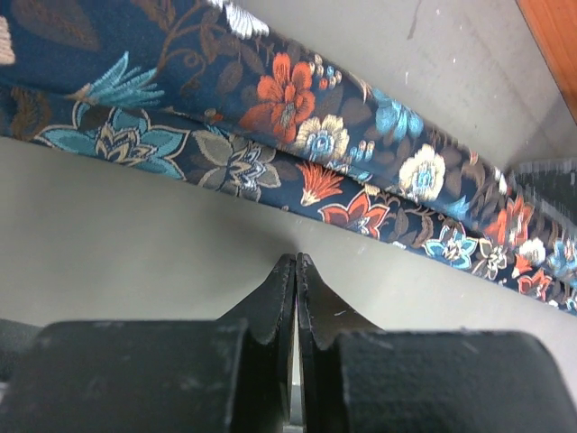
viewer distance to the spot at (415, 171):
0.147m
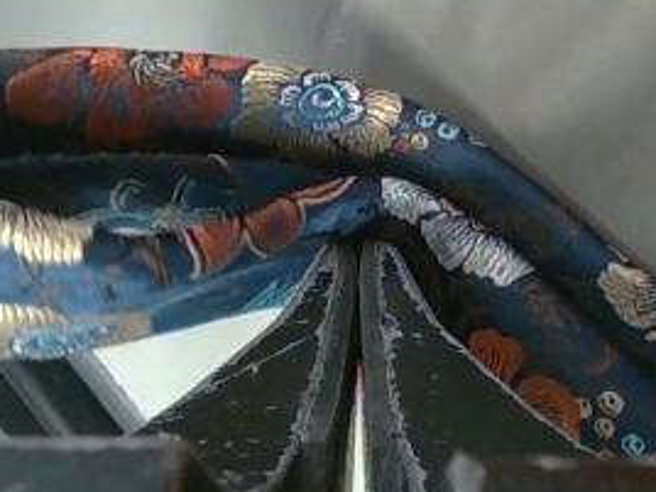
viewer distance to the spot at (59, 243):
0.120m
